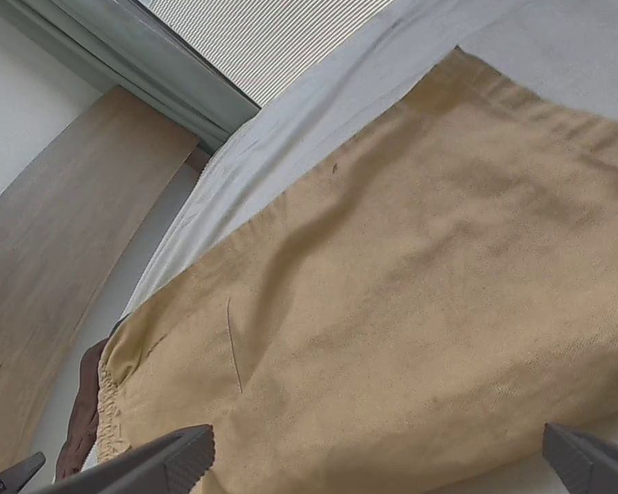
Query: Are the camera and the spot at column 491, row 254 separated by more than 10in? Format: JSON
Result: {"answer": false}
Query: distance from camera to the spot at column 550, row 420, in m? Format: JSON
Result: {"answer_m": 0.086}
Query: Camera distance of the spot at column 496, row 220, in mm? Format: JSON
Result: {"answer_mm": 145}
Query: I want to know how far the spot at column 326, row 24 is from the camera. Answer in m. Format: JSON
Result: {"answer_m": 1.006}
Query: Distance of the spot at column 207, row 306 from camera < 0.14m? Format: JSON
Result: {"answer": false}
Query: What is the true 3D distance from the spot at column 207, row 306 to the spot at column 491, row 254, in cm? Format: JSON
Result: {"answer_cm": 24.2}
